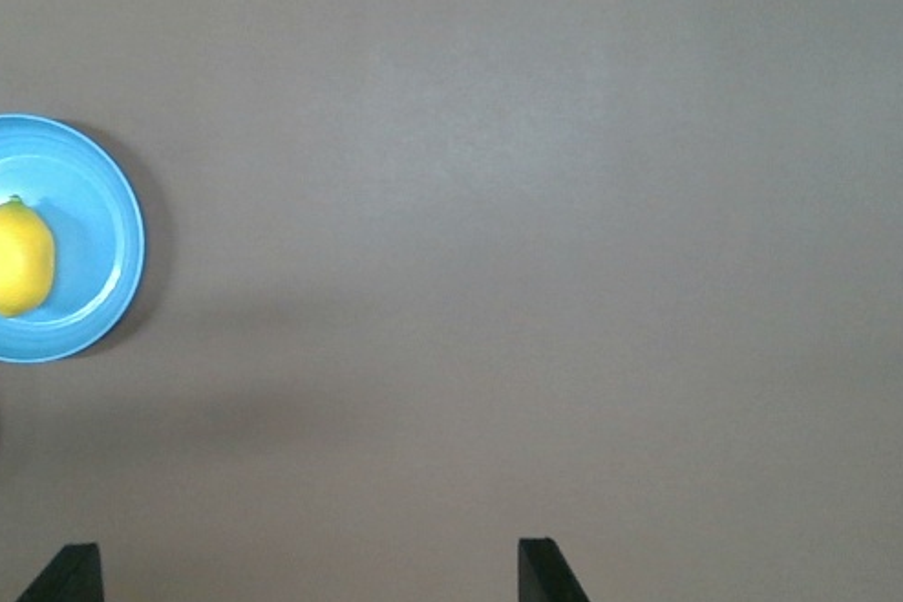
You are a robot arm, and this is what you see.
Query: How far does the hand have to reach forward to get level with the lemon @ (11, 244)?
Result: It's 14.5 inches.
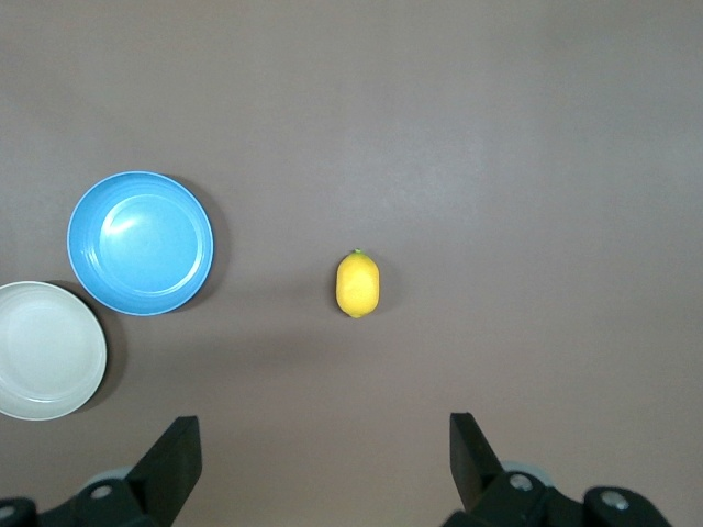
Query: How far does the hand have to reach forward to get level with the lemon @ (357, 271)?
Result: It's 15.7 inches.
